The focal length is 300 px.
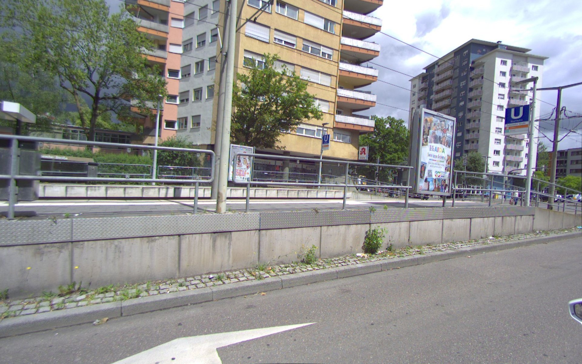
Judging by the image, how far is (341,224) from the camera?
5584 mm

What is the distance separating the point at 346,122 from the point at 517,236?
26.0m

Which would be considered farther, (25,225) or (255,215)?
(255,215)

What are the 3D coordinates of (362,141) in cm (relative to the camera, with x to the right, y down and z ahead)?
(943, -561, 4072)

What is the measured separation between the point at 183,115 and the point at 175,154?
11.3 meters

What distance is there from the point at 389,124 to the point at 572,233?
3368cm

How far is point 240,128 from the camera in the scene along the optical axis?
23855 millimetres

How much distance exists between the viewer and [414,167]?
674 cm

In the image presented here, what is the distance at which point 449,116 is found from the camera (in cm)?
735

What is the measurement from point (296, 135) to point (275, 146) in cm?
260

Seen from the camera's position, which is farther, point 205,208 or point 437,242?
point 437,242

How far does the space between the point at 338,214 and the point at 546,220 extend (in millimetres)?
9442

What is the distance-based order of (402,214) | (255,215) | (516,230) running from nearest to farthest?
1. (255,215)
2. (402,214)
3. (516,230)

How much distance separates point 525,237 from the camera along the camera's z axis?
8.27m

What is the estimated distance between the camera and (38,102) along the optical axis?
28119 mm

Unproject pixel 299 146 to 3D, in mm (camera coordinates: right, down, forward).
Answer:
(669, -3805, 31062)

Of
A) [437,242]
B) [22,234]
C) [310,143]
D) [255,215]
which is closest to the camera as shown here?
[22,234]

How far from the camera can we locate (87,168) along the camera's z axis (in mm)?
12468

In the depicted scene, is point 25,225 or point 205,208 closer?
point 25,225

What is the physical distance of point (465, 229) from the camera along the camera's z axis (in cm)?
774

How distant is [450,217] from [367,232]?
2.82 m

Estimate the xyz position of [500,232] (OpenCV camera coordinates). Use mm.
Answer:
(6061, 1357, 8723)

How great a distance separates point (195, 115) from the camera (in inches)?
1235
